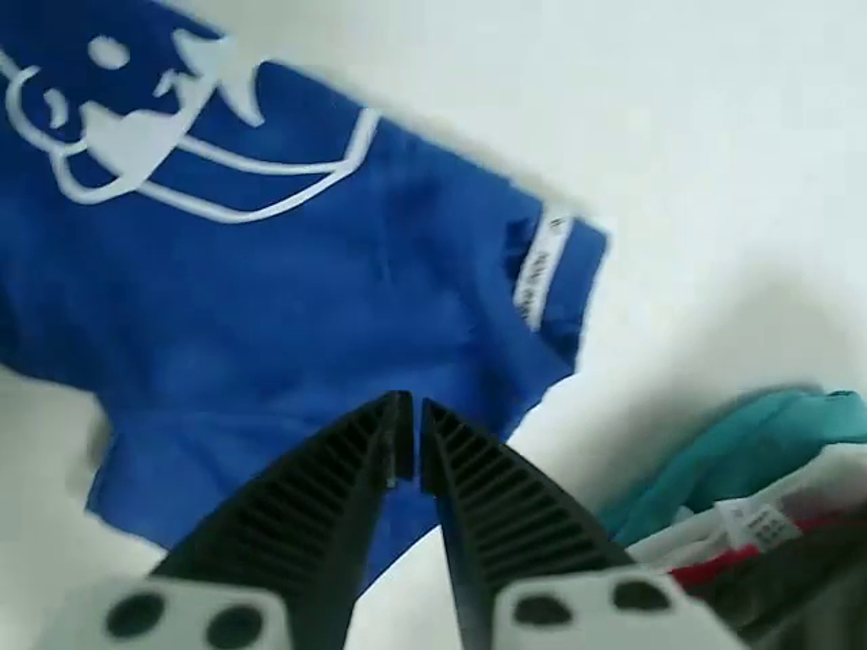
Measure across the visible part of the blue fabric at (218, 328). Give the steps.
True span ≈ 18.7 cm
Endpoints: (119, 527), (335, 94)
Span in the image = √((335 - 119)² + (527 - 94)²) = 484 px
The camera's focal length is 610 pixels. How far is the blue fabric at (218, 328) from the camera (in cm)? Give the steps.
Depth = focal length · true span / span in the image = 610 · 18.7 / 484 = 23.6 cm
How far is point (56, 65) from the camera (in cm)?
20.2
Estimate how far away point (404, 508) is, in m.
0.251
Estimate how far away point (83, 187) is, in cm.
21.3
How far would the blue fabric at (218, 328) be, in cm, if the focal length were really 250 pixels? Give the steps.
Depth = focal length · true span / span in the image = 250 · 18.7 / 484 = 9.7 cm
